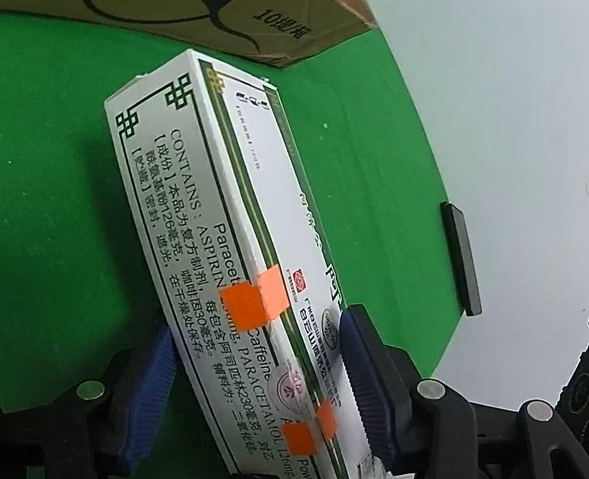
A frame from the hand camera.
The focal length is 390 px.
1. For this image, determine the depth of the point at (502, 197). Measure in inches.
Roughly 26.2 in from the viewpoint.
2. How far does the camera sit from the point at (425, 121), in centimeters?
The depth is 73.3 cm.
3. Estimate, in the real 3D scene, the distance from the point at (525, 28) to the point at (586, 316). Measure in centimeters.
56.9 cm or so.
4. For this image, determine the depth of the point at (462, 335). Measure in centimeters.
Its depth is about 74.2 cm.
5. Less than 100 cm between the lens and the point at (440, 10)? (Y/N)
Y
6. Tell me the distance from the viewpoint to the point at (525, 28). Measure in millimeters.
Its depth is about 575 mm.
